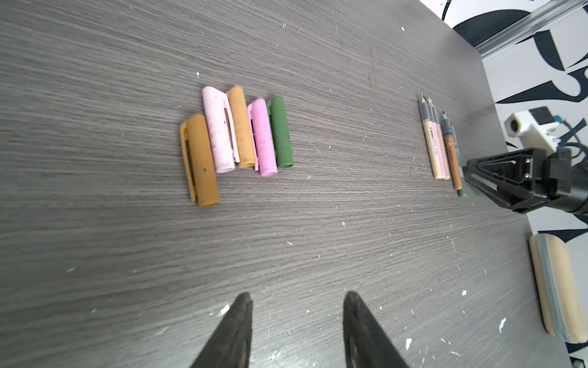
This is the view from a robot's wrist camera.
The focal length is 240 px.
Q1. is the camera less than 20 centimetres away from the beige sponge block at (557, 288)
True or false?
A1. False

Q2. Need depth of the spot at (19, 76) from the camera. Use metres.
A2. 0.122 metres

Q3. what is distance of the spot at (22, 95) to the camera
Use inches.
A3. 4.8 inches

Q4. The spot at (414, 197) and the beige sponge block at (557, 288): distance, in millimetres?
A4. 401 millimetres

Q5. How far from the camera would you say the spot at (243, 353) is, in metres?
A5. 0.085 metres

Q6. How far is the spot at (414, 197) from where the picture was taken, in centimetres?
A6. 29.9 centimetres

